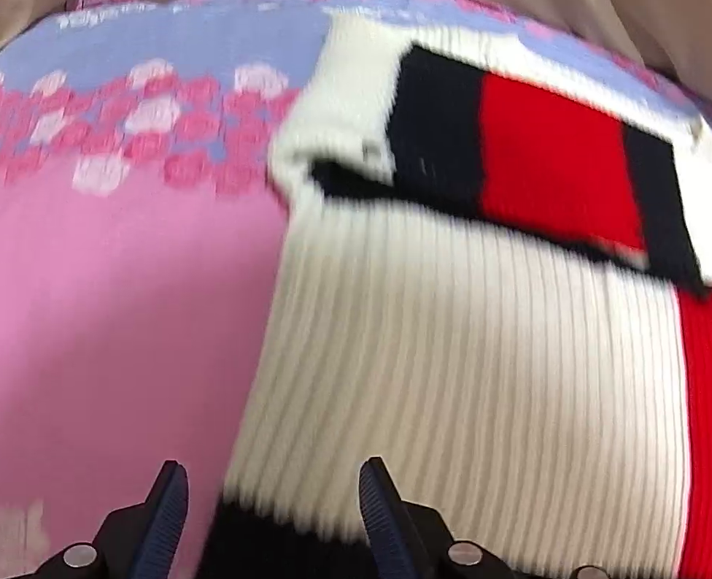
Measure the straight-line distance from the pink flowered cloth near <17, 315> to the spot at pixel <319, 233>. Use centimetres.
16.0 cm.

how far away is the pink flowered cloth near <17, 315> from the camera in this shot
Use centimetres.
18.3 cm.

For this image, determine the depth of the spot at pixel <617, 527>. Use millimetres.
155 mm.

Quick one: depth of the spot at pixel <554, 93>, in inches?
10.9 in.

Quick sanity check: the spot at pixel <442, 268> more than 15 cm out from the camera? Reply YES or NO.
YES.

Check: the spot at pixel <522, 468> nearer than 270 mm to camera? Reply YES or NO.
YES.

